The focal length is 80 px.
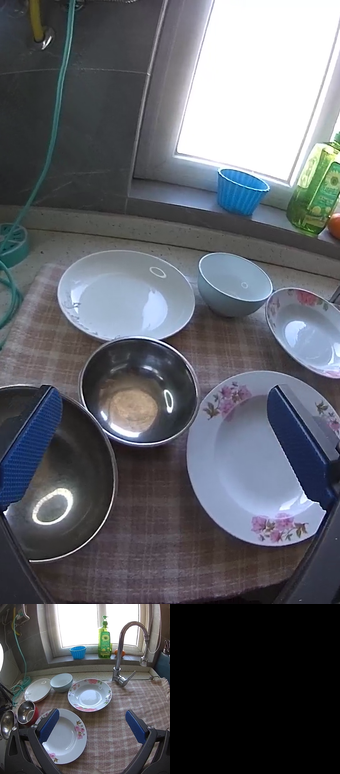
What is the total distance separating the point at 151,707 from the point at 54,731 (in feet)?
1.362

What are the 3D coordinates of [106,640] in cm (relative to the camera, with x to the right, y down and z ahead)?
(12.0, -28.8, 40.5)

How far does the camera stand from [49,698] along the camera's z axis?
0.367 m

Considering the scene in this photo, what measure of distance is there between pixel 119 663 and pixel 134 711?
222 mm

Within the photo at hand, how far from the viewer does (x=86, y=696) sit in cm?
35.3

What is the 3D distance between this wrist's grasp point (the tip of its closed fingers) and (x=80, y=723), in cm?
14.3

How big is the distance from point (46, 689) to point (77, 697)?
0.631 feet

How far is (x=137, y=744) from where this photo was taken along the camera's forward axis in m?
0.181

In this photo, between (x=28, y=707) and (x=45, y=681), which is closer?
(x=28, y=707)

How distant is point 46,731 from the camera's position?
7.5cm

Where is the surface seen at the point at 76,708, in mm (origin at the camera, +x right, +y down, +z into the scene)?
(-29, 68, 276)

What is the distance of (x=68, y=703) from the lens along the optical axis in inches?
13.23

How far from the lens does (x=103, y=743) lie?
0.211 meters

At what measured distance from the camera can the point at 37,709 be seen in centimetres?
30.2

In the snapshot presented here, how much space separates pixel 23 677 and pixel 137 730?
86.0 cm

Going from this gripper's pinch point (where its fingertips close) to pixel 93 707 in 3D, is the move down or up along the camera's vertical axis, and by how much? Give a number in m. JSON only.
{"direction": "down", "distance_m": 0.035}

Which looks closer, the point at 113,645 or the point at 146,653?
the point at 146,653

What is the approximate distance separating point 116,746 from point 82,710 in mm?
172

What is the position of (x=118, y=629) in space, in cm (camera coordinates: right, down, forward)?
(25.4, -46.4, 46.3)

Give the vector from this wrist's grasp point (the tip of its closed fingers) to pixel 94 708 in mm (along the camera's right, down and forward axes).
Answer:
(20, 37, 149)

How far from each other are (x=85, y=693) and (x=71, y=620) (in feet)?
1.732

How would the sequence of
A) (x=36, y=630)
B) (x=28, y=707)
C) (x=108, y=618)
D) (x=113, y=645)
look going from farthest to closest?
(x=113, y=645)
(x=108, y=618)
(x=36, y=630)
(x=28, y=707)

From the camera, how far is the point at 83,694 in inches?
14.29

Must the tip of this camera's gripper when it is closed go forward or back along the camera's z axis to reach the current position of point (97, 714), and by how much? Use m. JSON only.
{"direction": "forward", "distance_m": 0.157}

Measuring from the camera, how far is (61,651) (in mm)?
575

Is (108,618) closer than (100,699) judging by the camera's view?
No

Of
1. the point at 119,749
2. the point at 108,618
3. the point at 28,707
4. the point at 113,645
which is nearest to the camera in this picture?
the point at 119,749
